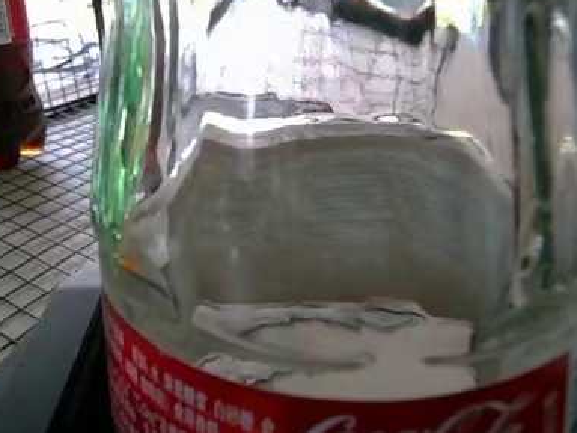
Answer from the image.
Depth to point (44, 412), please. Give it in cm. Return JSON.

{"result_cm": 6.0}

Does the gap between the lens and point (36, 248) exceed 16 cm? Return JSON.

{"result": true}

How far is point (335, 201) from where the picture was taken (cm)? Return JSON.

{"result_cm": 6.2}

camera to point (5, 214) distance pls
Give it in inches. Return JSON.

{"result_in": 11.4}

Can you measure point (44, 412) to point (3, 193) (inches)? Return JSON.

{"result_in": 11.1}

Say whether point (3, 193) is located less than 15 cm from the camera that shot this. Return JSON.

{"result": false}

